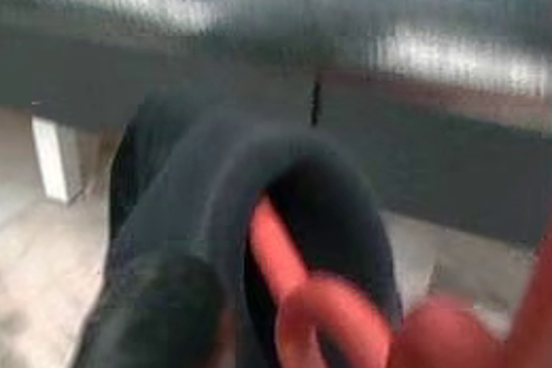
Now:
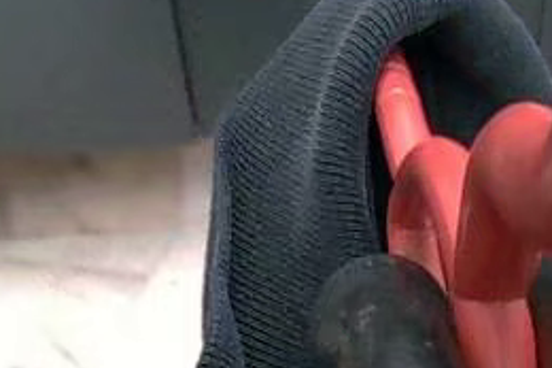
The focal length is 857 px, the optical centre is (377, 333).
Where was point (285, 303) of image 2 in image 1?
moved
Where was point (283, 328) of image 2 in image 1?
moved
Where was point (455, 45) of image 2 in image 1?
moved
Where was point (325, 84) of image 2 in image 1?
moved
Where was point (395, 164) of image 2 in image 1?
on the gripper
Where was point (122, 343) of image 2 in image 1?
hidden
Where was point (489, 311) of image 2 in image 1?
moved
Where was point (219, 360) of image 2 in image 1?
on the gripper
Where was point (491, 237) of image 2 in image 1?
on the gripper
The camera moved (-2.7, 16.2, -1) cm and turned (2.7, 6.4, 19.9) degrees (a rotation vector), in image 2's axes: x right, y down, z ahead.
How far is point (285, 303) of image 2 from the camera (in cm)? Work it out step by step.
Same point in image 1: it moved, so can't triangulate
Depth ≈ 11.5 cm
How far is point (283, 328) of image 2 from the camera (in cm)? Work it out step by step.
Same point in image 1: it moved, so can't triangulate
Depth ≈ 11.4 cm
